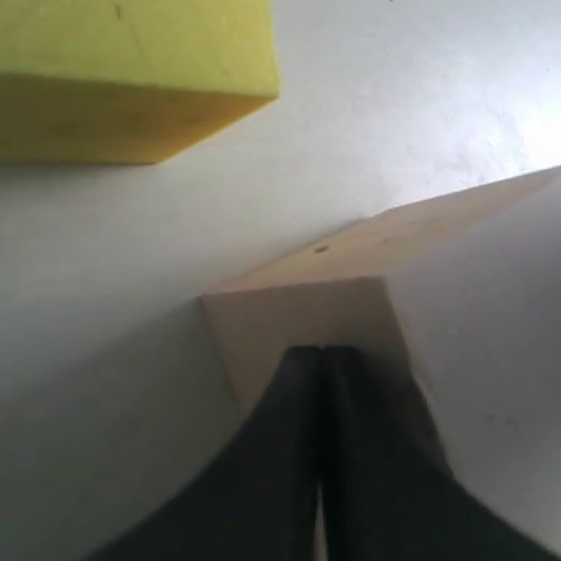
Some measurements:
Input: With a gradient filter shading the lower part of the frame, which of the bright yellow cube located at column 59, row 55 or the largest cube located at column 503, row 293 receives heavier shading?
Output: the largest cube
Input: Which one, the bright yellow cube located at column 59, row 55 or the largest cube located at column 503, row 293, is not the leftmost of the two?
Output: the largest cube
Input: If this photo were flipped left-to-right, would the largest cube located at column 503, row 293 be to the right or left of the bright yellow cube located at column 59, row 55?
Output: left
